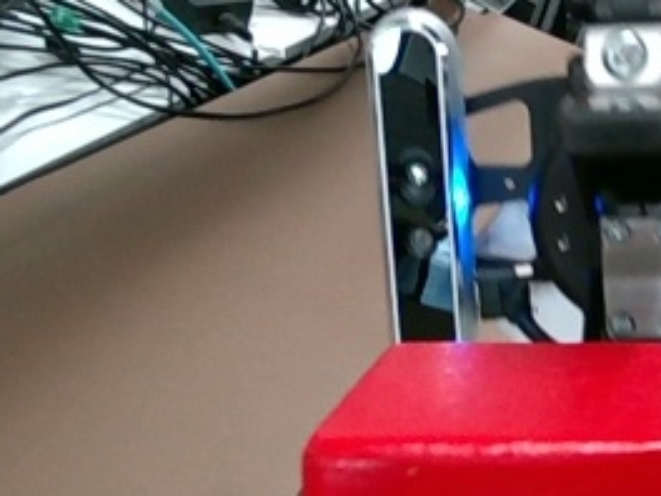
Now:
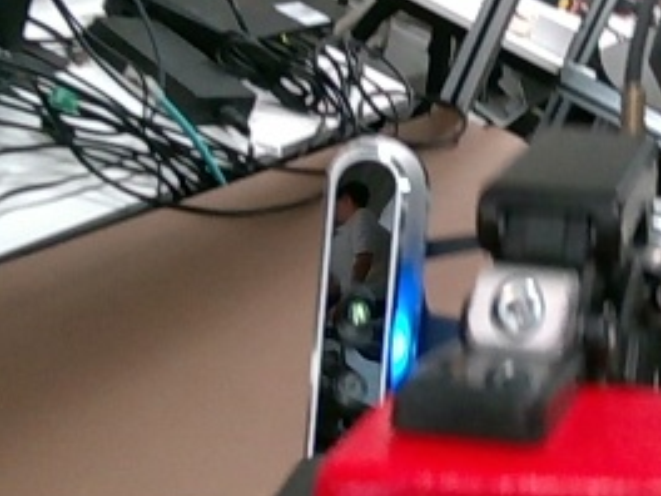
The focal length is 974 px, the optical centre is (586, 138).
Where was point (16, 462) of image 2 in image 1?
[76, 360]
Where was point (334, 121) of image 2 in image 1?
[332, 19]
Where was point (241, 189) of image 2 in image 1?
[251, 92]
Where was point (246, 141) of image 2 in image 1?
[249, 46]
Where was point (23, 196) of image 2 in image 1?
[40, 116]
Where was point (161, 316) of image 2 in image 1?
[191, 219]
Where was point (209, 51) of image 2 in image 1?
out of view
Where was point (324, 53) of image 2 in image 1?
out of view
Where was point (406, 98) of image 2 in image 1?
out of view
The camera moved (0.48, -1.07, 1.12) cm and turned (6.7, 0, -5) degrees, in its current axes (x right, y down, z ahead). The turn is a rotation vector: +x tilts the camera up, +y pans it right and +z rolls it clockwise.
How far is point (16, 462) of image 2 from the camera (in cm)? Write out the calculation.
Match in image 1: (76, 360)
Lens distortion: too large to triangulate
Depth ≈ 52.0 cm
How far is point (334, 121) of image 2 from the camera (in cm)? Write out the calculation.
Match in image 1: (332, 19)
Lens distortion: small
Corrected for the turn = (332, 19) rotated by (-6.7, 0, 5) degrees = (340, 112)
Parallax in y = 112 − 121 = -9 px, too small to triangulate
Depth ≈ 117.2 cm
